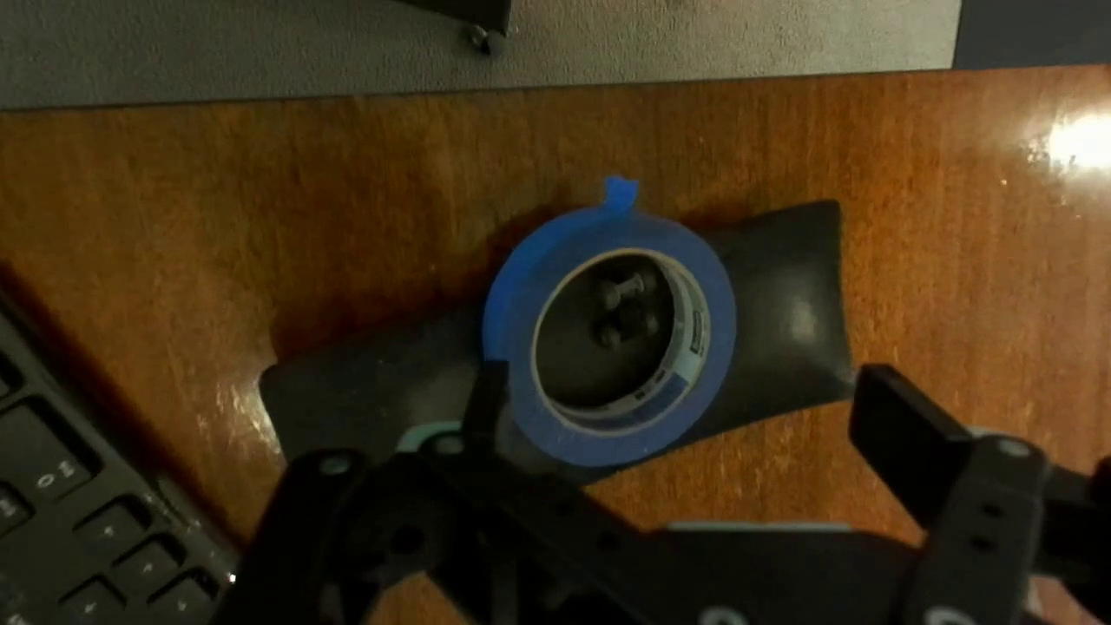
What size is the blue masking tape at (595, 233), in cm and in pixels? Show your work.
Actual span ≈ 10.5 cm
Opposite edges: (517, 423), (700, 240)
Apparent span = √((700 − 517)² + (423 − 240)²) = 259 px
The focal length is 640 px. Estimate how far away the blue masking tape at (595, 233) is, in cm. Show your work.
Depth = focal length × actual span ÷ apparent span = 640 × 10.5 ÷ 259 = 25.9 cm
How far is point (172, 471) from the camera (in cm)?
24.7
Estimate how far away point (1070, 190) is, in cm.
39.2
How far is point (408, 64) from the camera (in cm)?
103.0
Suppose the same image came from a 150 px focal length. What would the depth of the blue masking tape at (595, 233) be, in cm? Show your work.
Depth = focal length × actual span ÷ apparent span = 150 × 10.5 ÷ 259 = 6.1 cm
